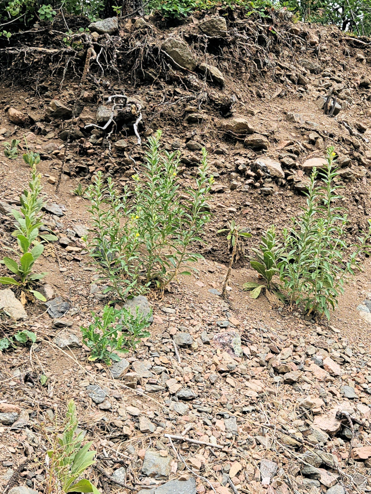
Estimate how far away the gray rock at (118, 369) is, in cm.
297.3
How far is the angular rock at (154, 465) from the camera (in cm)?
240.6
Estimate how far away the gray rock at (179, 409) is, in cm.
281.6
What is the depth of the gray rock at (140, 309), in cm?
351.8
